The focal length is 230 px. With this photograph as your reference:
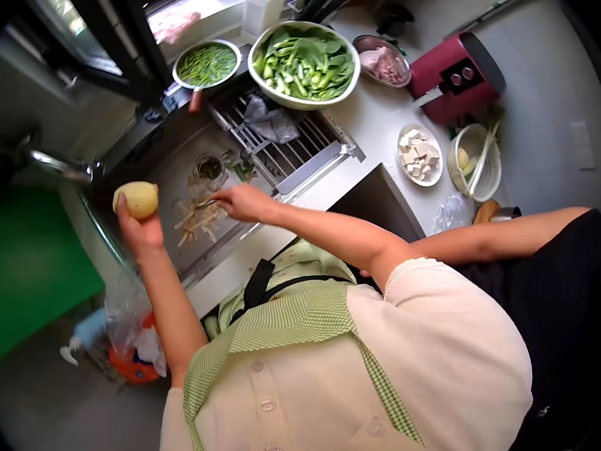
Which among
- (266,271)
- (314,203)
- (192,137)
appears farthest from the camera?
(192,137)

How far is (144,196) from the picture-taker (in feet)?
1.042

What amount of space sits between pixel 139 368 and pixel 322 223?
59.7cm

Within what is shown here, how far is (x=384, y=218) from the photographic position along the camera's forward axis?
885 millimetres

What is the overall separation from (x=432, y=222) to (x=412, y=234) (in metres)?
0.098

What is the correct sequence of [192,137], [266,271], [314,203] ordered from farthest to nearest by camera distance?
[192,137] → [314,203] → [266,271]

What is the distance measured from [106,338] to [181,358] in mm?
331

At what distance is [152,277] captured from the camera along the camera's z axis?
297 mm

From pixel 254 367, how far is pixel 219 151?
67.6cm

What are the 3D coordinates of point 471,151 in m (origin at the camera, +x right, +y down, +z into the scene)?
(0.610, -0.270, 0.624)

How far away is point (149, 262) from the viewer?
30.1 cm

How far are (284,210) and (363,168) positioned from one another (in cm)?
33.0

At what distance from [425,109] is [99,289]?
104.4 centimetres

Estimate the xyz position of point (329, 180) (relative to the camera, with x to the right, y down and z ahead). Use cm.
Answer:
(7.4, -11.4, 57.7)

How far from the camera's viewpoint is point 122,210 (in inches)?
11.20

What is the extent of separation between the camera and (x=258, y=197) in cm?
38.0

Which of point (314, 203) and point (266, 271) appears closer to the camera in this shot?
point (266, 271)

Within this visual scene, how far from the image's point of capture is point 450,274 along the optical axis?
19.1 cm

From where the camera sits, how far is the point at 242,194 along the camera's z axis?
38.5 cm

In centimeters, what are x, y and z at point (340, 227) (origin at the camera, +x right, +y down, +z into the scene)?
(5.9, 0.3, 34.2)

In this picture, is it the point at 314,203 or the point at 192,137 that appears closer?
the point at 314,203

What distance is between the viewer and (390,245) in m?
0.292
